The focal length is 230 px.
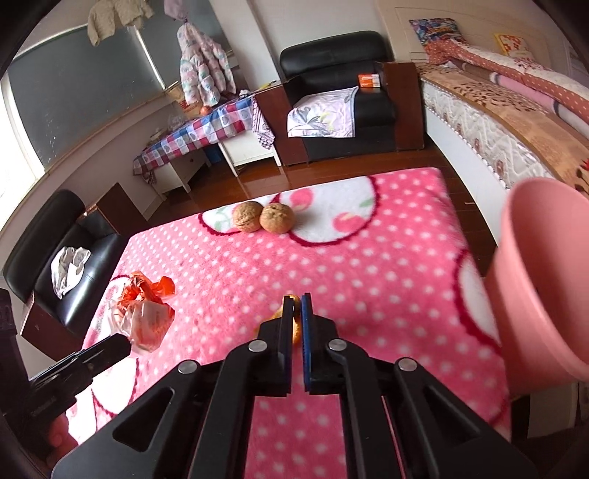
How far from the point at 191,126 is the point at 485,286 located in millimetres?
1680

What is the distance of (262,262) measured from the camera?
0.23 m

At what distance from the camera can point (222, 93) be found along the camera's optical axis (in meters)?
1.40

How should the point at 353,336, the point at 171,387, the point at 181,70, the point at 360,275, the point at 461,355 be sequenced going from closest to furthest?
1. the point at 171,387
2. the point at 461,355
3. the point at 353,336
4. the point at 360,275
5. the point at 181,70

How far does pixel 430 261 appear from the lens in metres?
0.16

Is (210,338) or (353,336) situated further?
(210,338)

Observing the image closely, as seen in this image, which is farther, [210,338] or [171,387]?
[210,338]

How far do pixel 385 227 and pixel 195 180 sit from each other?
208.2 cm

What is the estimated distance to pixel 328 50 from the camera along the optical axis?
46.55 inches

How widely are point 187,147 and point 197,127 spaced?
7.96 inches

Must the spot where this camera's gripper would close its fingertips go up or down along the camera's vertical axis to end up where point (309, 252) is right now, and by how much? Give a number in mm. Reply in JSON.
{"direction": "up", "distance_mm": 27}

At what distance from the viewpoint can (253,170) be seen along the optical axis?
160.6 centimetres

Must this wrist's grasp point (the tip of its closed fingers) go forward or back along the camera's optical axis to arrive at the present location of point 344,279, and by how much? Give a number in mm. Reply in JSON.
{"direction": "forward", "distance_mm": 58}

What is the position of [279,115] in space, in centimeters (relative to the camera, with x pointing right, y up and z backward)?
(-9.2, 72.9, -115.7)

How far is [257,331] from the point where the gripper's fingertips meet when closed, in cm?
7.2

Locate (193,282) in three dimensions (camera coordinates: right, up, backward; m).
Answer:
(-0.118, -0.046, -0.241)

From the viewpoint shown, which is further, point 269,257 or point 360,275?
point 269,257

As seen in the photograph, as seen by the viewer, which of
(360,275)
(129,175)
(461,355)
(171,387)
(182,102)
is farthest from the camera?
(129,175)

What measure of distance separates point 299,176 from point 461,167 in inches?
35.90

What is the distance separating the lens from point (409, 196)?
0.713 ft

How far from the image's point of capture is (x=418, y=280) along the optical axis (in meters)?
0.16

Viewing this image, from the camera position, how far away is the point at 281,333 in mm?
89

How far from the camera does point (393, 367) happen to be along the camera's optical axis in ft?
0.22

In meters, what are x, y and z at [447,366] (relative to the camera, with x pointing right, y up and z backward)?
(0.099, -0.081, -0.107)

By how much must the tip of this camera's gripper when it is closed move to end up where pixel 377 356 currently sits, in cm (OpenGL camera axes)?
(5.5, -4.1, -0.5)

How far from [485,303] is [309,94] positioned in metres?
1.63

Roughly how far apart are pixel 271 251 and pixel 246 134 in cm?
134.9
